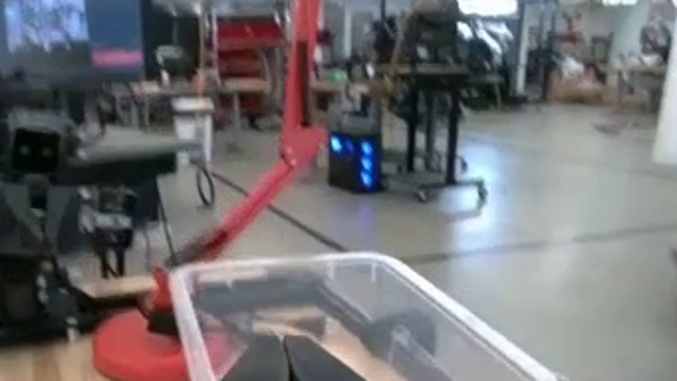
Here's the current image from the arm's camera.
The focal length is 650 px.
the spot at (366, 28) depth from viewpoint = 567 cm
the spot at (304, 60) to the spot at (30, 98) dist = 27 cm
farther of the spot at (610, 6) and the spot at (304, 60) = the spot at (610, 6)
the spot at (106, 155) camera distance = 111 cm
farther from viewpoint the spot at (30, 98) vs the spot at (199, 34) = the spot at (199, 34)
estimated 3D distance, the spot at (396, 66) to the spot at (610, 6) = 267 cm
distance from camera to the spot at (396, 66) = 481 cm
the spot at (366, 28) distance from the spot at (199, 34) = 140 cm
